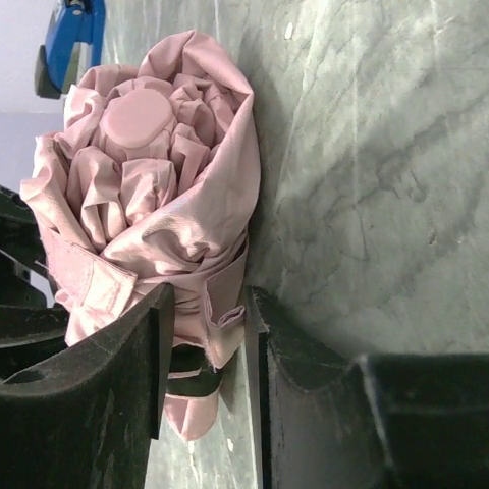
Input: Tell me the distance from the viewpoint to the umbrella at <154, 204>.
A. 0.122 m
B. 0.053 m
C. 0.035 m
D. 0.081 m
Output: A.
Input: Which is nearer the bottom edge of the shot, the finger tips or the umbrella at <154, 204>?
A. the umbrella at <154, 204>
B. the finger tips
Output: B.
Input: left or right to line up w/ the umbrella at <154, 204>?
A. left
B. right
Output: A.
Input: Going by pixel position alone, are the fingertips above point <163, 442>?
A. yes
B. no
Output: A.
